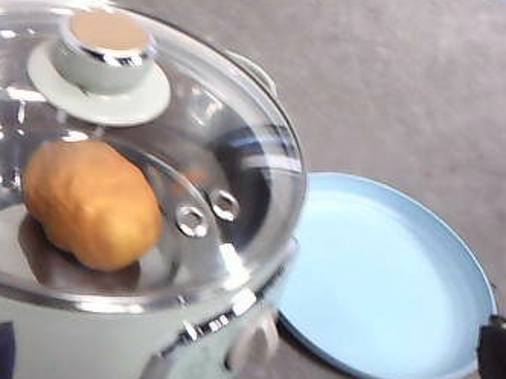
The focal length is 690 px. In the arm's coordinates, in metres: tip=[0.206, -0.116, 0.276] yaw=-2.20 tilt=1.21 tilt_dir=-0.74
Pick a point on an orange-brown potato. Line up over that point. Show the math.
Orange-brown potato: at (90, 203)
Going straight down, the gripper lands: below the image
Offset right in the image ≈ -0.042 m
Offset up in the image ≈ 0.199 m
Image right, in the arm's axes = (cos(yaw), sin(yaw)) = (cos(-2.20), sin(-2.20)) = (-0.589, -0.808)
Image up, in the arm's axes = (-sin(yaw), cos(yaw)) = (0.808, -0.589)
Move = offset right × image right + offset up × image up = -0.042 × (-0.589, -0.808) + 0.199 × (0.808, -0.589) = (0.186, -0.083) m
Target = tip + move = (0.206, -0.116) + (0.186, -0.083) = (0.392, -0.199) m
Distance to move = √(0.186² + (-0.083)²) = 0.204 m
Lined up to begin with (within 0.02 m)? 0.204 ≥ 0.02, so no
